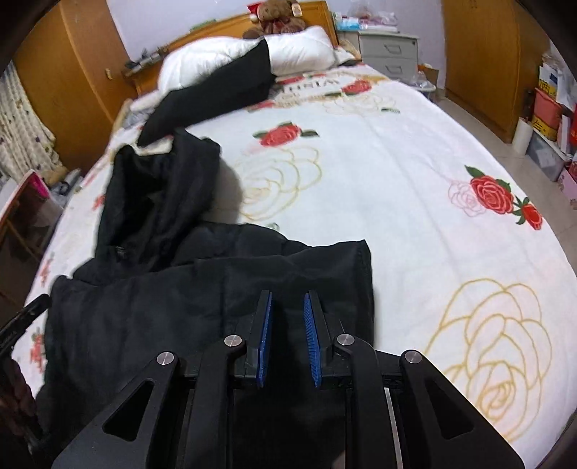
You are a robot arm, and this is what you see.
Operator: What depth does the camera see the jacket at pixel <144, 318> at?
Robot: 5.2 in
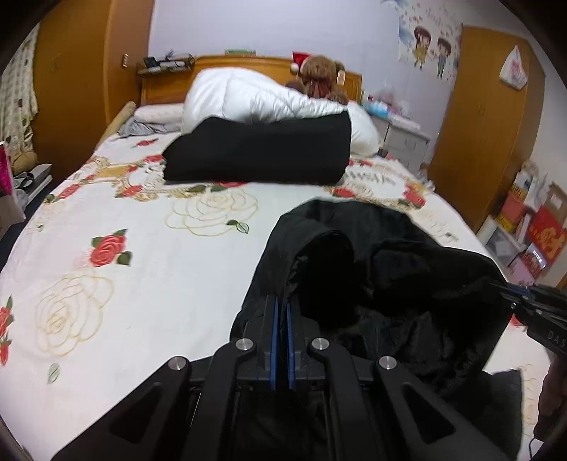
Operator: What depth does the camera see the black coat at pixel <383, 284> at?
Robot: 8.0 in
